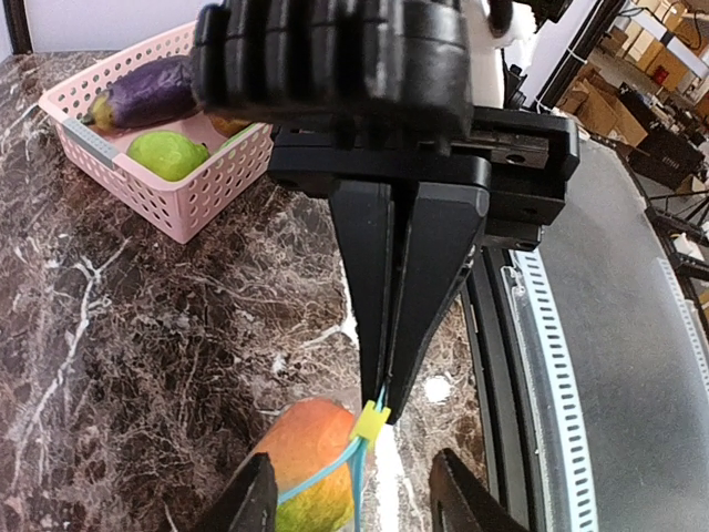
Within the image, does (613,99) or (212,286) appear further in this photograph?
(613,99)

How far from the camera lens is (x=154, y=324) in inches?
10.42

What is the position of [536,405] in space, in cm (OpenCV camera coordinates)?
(17.7, 12.7, 30.5)

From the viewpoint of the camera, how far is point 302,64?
0.110 feet

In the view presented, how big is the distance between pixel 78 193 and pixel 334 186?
32.8 cm

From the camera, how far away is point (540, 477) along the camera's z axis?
26.8 centimetres

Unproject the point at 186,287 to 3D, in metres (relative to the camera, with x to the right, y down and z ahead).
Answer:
(-0.128, 0.016, 0.289)

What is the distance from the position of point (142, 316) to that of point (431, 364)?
0.237 m

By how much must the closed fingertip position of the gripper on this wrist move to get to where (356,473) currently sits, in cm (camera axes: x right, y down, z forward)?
(0.1, 0.9, 1.3)

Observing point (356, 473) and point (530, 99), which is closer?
point (356, 473)

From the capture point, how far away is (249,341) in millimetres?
279

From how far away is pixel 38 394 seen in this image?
0.207 m

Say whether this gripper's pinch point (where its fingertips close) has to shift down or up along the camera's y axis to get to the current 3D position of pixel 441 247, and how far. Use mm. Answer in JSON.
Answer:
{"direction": "up", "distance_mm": 59}

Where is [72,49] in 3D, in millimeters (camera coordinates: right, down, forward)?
(-504, -403, 494)

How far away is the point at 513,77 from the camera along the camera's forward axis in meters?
0.348

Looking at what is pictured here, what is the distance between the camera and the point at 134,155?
27.3 centimetres

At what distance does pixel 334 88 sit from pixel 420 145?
79mm

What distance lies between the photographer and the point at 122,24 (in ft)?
1.577

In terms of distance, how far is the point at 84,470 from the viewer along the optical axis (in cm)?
19.2

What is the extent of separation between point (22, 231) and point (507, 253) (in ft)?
1.663

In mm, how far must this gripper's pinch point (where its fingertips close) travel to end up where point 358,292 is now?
51

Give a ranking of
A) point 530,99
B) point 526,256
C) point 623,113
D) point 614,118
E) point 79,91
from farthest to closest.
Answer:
point 623,113 > point 614,118 > point 530,99 > point 526,256 > point 79,91

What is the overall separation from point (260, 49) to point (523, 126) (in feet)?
0.295

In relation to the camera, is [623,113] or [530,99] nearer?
[530,99]

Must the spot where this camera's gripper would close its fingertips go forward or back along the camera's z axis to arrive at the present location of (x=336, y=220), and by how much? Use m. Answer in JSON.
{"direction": "forward", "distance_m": 0.019}

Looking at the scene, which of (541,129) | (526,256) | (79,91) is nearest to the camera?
(541,129)

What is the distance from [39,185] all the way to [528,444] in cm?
53.3
